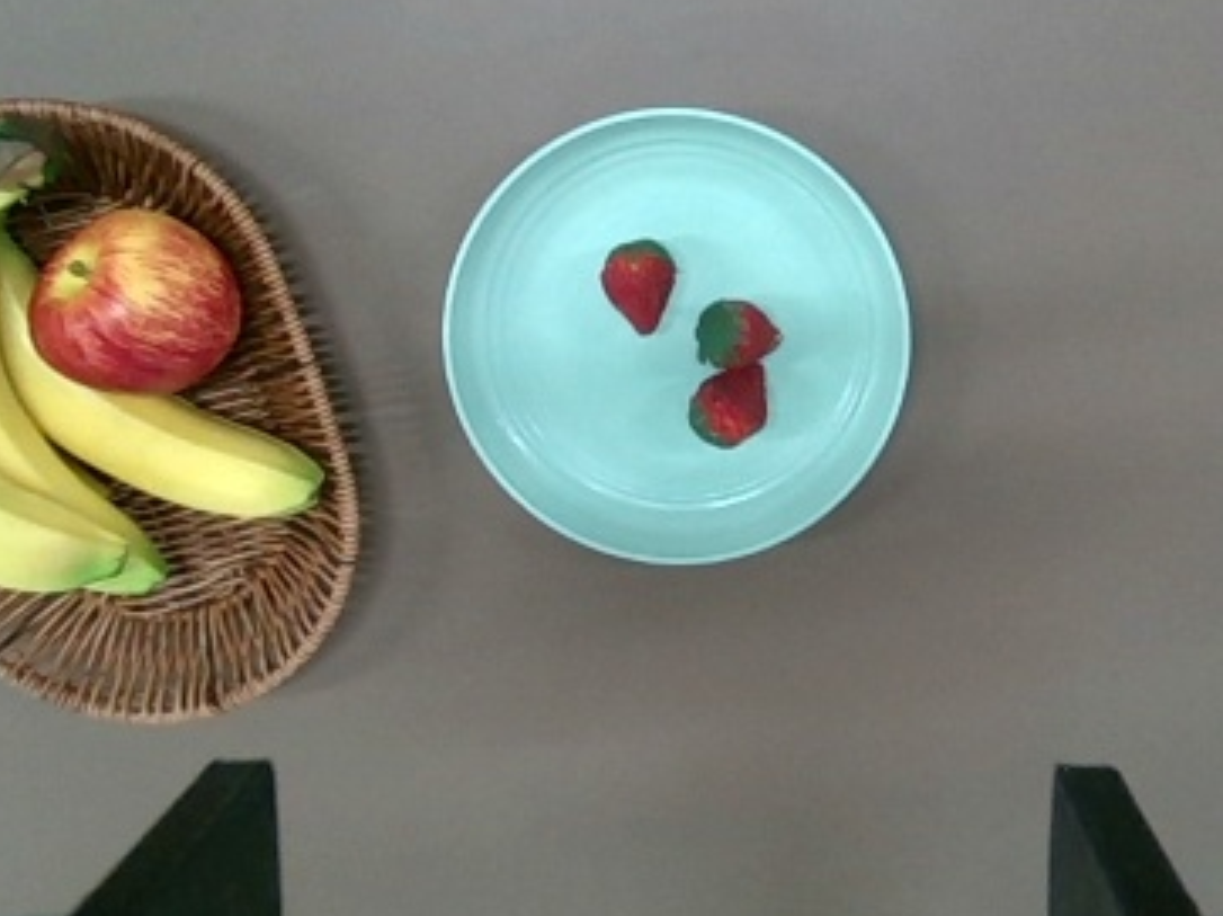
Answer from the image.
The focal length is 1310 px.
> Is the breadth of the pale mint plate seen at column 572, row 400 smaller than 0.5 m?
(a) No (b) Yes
b
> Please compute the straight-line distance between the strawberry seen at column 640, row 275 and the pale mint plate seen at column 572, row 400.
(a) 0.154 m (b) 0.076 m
b
